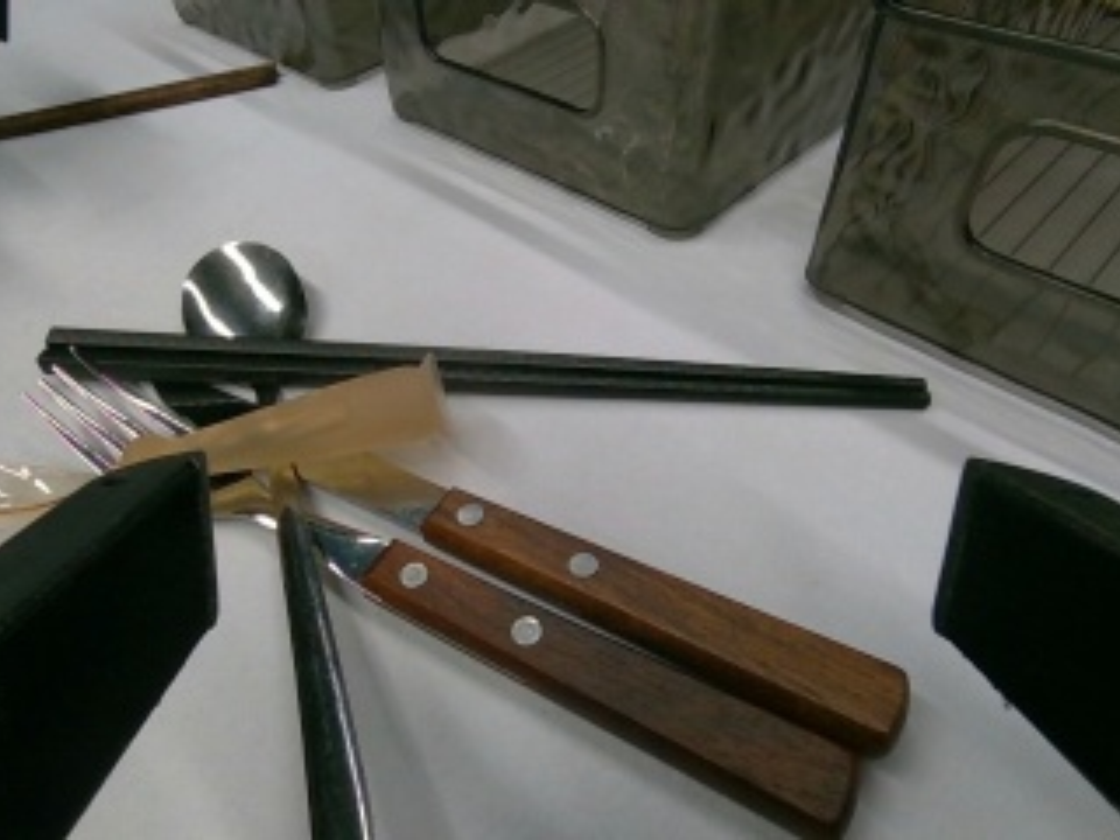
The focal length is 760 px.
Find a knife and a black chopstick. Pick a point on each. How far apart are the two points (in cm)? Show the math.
Knife: at (827, 687), depth ≈ 13.0 cm
Black chopstick: at (159, 358), depth ≈ 21.1 cm
Gap in the image plane ≈ 16.3 cm
Depth gap = 21.1 − 13.0 = 8.1 cm
Total distance = √(gap in the image plane² + depth gap²) = √(16.3² + 8.1²) = 18.2 cm
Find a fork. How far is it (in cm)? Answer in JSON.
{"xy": [96, 428], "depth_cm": 20.5}
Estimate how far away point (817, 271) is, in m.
0.208
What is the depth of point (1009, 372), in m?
0.183
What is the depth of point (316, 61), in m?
0.330
